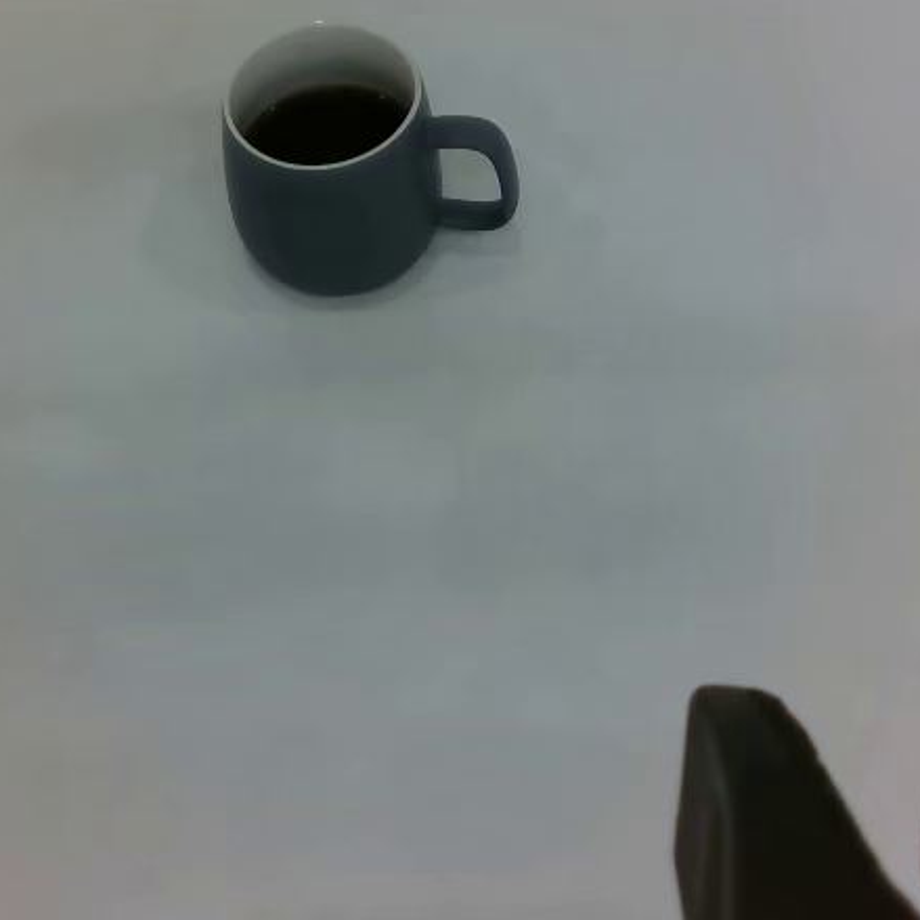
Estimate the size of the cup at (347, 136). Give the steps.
True size ≈ 10.8 cm
Endpoints: (294, 31), (412, 265)
Apparent size = √((412 - 294)² + (265 - 31)²) = 262 px
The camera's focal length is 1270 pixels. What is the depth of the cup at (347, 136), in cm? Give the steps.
Distance = focal length × true size / apparent size = 1270 × 10.8 / 262 = 52.4 cm
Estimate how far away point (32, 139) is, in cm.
61.8
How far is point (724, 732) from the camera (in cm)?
11.2
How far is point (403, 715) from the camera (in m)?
0.47
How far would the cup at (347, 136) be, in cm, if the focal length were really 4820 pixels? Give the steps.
Distance = focal length × true size / apparent size = 4820 × 10.8 / 262 = 198.7 cm
